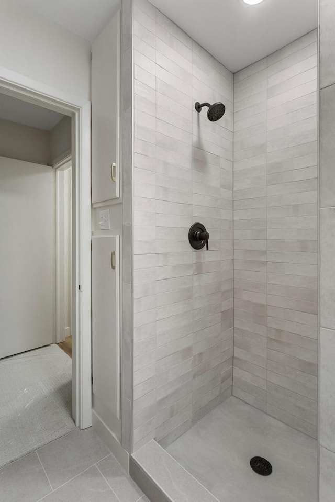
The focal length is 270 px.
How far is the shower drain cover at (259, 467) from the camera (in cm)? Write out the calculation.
Edges: (250, 466), (272, 466)
Real span: about 12.2 cm
Span in the image = 272 - 250 = 22 px
Depth = focal length * real span / span in the image = 270 * 12.2 / 22 = 149.7 cm
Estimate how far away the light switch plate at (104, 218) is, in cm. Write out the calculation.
Edges: (103, 209), (104, 230)
Real span: about 12.3 cm
Span in the image = sqrt((104 - 103)^2 + (230 - 209)^2) = 21 px
Depth = focal length * real span / span in the image = 270 * 12.3 / 21 = 158.1 cm
